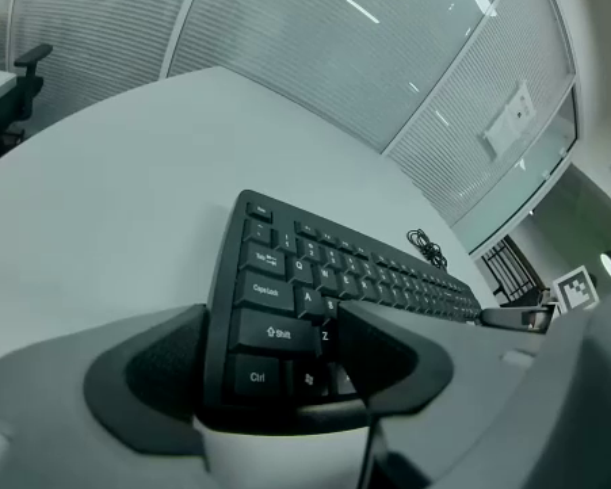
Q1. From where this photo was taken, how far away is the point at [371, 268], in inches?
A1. 5.5

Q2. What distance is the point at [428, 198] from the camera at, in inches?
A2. 50.2

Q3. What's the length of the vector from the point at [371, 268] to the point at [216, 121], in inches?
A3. 13.1

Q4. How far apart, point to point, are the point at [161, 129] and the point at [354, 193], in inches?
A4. 13.8

